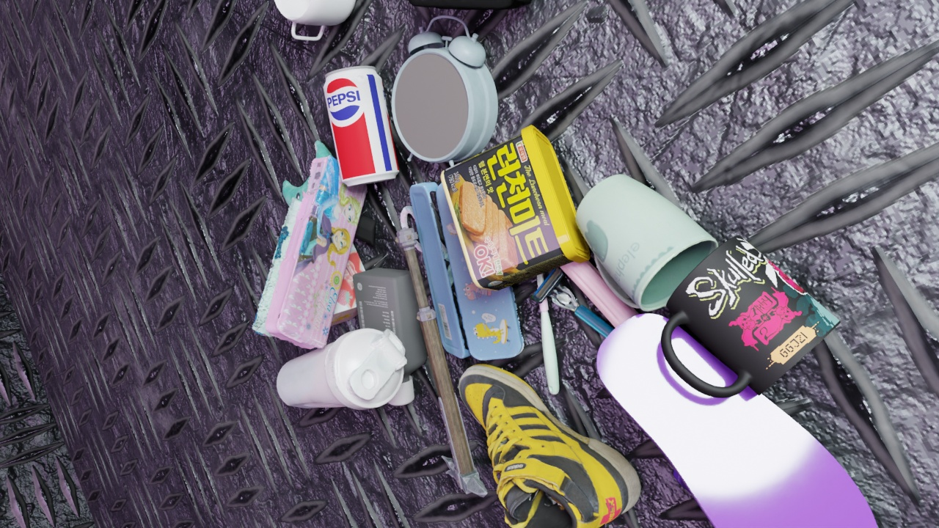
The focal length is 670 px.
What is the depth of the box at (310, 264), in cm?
82.7
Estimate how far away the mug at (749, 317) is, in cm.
52.9
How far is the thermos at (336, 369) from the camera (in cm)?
84.8
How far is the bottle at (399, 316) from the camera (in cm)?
86.9
